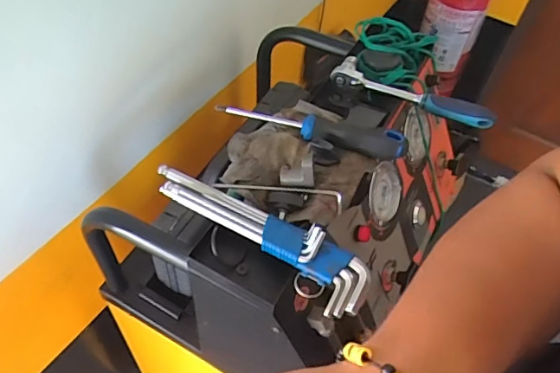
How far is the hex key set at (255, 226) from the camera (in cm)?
45.0
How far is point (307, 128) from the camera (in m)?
0.510
